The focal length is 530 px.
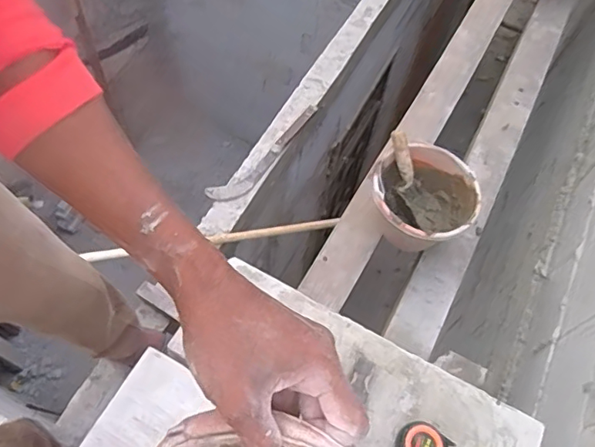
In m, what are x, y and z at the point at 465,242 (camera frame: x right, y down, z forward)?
(0.440, 0.049, 1.390)

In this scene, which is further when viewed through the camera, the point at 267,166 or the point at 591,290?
the point at 267,166

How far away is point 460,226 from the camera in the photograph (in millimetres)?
1187

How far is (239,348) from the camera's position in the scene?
316 millimetres

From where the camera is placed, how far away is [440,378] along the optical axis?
885 millimetres

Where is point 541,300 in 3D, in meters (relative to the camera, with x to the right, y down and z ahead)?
(0.662, 0.208, 1.444)

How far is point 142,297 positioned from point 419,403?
0.770 meters

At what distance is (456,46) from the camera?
177.1 cm

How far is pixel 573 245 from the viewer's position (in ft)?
4.761

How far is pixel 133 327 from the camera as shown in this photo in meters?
1.206

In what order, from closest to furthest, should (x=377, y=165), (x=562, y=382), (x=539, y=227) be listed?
(x=562, y=382), (x=377, y=165), (x=539, y=227)

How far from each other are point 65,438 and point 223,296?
3.562 ft

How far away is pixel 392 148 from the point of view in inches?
49.94

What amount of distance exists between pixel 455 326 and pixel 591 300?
1272 mm

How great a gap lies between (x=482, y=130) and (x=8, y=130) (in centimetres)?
150.8

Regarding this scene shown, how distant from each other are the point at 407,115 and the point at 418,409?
103.2 centimetres

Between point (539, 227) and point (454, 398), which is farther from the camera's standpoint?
point (539, 227)

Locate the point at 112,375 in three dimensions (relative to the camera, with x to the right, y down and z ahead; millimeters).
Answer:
(-443, 364, 1271)

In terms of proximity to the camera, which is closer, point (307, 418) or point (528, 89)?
point (307, 418)

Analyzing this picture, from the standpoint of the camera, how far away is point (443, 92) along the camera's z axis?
173.0 centimetres

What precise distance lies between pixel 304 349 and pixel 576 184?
5.276 feet

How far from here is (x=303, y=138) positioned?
182.2 cm

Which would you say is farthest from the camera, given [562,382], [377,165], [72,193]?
[377,165]
